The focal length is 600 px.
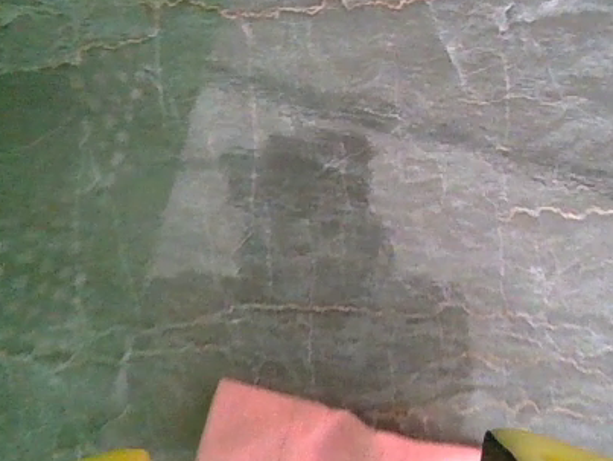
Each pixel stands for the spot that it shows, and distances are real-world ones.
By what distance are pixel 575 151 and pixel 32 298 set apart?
0.376 ft

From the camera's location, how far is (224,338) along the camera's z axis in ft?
0.40

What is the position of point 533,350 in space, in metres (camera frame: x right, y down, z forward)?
(0.047, 0.025, 0.124)

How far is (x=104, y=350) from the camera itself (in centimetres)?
12.3

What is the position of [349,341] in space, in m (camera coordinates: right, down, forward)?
(0.009, 0.023, 0.123)

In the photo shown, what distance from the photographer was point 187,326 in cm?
12.3

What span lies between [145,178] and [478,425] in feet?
0.28

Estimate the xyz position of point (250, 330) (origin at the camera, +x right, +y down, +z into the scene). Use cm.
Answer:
(-1.2, 2.1, 12.3)

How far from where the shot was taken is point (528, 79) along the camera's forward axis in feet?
0.39

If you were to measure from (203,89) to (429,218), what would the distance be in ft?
0.17

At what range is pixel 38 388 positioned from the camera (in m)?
0.12

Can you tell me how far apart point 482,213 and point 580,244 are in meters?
0.02

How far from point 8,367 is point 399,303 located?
8.2 cm

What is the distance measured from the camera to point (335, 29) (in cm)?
11.9

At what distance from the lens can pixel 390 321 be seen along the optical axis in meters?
0.12

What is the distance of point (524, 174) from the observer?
0.398ft

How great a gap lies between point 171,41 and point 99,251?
4.4 cm

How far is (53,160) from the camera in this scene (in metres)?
0.12
